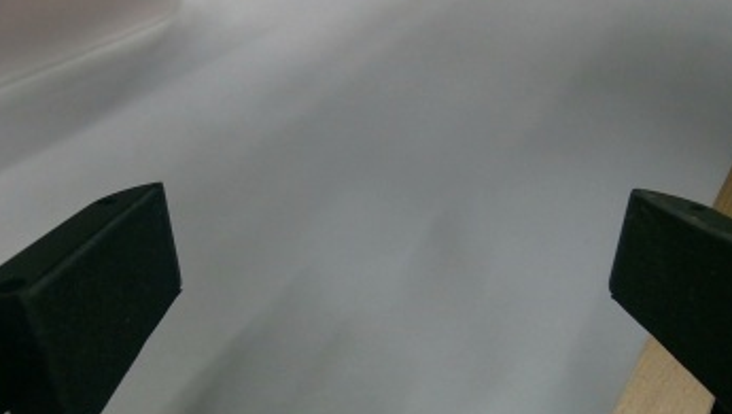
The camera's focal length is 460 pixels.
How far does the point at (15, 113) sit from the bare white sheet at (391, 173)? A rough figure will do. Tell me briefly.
Around 14 centimeters.
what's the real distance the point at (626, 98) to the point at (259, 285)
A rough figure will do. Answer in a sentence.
It's about 19 centimeters.
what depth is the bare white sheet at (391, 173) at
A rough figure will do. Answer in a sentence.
I'd say 17 centimeters.
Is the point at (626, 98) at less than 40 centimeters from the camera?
Yes.
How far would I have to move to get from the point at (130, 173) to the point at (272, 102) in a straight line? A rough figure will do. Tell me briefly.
roughly 6 centimeters
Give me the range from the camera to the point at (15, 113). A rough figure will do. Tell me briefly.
Maybe 16 centimeters.
